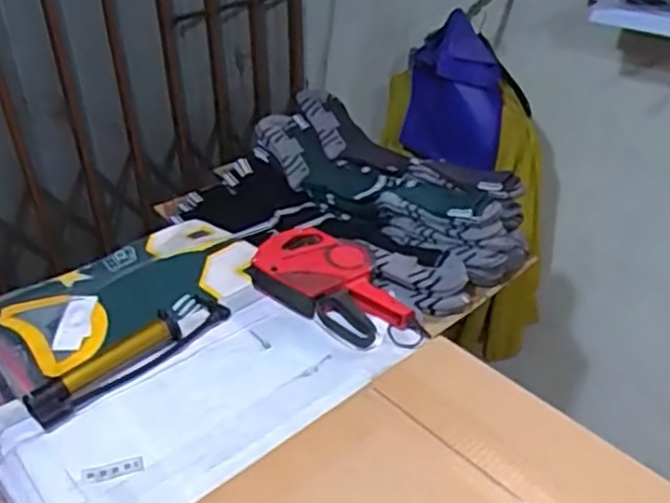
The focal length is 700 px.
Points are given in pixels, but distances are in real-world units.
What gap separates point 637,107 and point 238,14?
4.137 ft

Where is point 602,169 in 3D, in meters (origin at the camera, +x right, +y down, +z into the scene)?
(0.653, -0.199, 1.695)

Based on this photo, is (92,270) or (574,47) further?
(574,47)

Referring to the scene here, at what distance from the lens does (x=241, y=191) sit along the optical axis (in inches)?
54.13

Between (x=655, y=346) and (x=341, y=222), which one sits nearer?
(x=341, y=222)

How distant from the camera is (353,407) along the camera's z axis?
0.784m

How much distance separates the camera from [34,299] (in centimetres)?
102.5

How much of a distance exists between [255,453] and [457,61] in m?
1.023

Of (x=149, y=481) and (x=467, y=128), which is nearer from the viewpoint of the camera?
(x=149, y=481)

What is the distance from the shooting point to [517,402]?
76.5 cm

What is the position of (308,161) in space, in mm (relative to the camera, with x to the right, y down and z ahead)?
(-52, -175, 1369)

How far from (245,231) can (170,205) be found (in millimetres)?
165

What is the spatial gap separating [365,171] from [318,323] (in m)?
0.509

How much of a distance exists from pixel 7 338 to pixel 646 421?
1.550 meters

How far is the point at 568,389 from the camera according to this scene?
1905mm

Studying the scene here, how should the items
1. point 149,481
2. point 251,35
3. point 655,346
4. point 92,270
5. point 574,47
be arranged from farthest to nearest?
point 251,35
point 655,346
point 574,47
point 92,270
point 149,481

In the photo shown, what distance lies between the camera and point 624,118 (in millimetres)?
1613

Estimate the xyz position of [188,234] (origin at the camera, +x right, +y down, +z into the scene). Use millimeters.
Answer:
(-241, -28, 1160)

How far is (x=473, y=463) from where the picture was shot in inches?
28.02

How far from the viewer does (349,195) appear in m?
1.318

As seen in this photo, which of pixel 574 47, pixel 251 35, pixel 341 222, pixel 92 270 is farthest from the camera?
pixel 251 35

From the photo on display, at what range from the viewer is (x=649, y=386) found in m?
1.800

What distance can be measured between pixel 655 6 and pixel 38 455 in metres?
1.192
